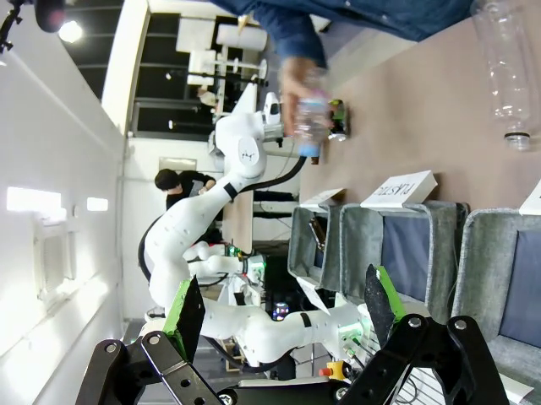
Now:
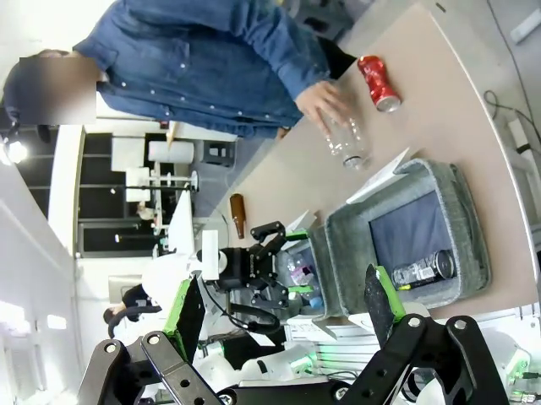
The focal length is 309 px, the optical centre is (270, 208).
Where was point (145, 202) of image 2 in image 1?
[208, 86]
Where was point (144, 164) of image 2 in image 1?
[212, 47]
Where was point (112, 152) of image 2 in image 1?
[178, 32]
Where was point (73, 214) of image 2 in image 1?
[129, 93]
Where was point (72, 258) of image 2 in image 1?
[123, 137]
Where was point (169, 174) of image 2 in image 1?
[236, 59]
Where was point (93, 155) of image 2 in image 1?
[157, 35]
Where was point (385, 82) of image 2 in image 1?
out of view
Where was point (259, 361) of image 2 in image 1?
[303, 314]
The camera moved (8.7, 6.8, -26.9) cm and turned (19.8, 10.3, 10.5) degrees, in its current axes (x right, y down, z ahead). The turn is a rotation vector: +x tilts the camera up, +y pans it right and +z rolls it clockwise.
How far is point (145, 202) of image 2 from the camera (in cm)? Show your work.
Match in image 1: (208, 86)
Lens distortion: too large to triangulate
Depth: about 568.8 cm
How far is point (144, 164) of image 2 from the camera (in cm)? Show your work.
Match in image 1: (212, 47)
Lens distortion: too large to triangulate
Depth: about 636.2 cm
